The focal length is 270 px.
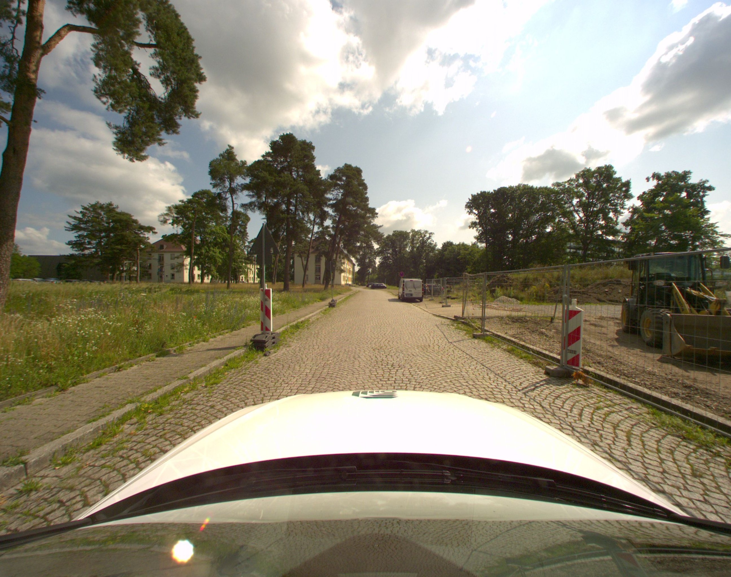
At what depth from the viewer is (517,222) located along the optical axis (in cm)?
6827

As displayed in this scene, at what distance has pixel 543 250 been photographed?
209 feet

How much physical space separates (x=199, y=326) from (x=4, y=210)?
9.32 meters

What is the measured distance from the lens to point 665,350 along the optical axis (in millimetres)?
6196

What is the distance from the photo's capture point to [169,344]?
5.87 metres

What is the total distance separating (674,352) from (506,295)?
18.4 m

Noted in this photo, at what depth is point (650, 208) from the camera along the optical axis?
48522mm

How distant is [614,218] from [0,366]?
77.9m

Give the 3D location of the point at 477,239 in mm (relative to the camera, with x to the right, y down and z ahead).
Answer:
(30344, -13211, 77361)

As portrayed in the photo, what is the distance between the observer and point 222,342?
6600 millimetres

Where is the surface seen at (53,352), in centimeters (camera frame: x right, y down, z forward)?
(-457, 94, 394)

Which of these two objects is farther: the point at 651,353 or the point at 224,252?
the point at 224,252

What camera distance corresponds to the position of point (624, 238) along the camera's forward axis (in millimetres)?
54161

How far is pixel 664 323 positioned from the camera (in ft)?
20.4

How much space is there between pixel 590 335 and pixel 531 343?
2.73 meters

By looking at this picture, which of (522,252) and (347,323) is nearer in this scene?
(347,323)

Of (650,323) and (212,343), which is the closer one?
(212,343)

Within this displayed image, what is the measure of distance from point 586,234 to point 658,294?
6098 centimetres

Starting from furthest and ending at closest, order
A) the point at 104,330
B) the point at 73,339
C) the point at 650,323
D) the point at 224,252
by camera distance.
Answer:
the point at 224,252 > the point at 650,323 > the point at 104,330 > the point at 73,339

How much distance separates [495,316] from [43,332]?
13.1m

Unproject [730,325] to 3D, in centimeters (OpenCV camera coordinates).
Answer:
(753, 80, 574)

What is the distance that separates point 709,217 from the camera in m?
40.4

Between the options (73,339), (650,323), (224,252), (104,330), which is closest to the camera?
(73,339)
